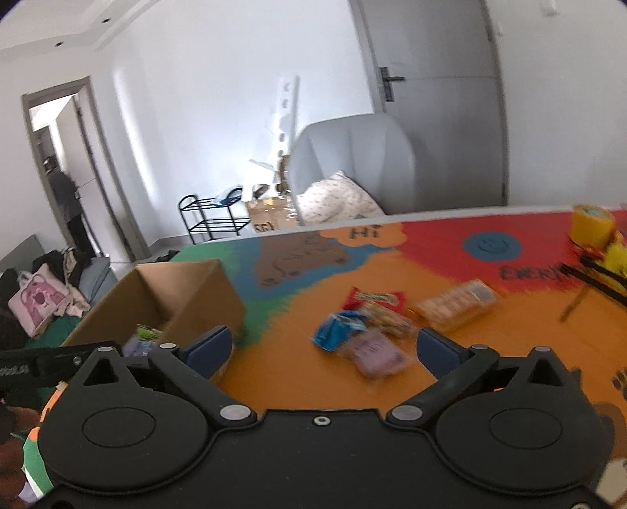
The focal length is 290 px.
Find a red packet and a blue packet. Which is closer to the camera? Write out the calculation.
Red packet: pixel (374, 300), depth ≈ 32.6 cm
Blue packet: pixel (337, 331), depth ≈ 29.1 cm
Compare the depths: 29.1 < 32.6
Answer: blue packet
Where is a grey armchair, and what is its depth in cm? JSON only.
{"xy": [353, 165], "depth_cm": 107.5}
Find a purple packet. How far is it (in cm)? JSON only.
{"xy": [376, 352], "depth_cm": 25.7}
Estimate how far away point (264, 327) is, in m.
0.359
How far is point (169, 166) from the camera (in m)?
2.319
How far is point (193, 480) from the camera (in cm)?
3.5
